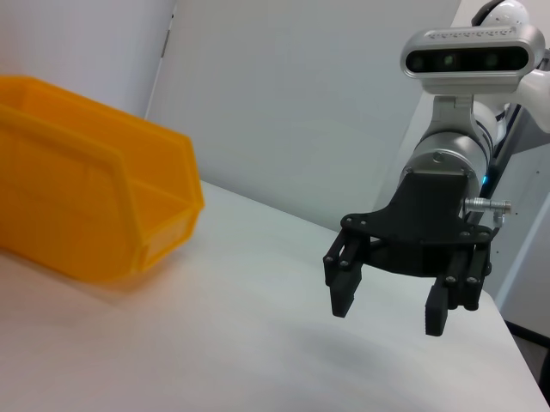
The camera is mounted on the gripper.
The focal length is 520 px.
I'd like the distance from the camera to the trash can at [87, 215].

408 mm

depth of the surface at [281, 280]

572 mm

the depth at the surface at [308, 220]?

855 mm

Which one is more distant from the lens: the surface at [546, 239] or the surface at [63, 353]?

the surface at [546, 239]

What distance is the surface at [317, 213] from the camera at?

851 mm

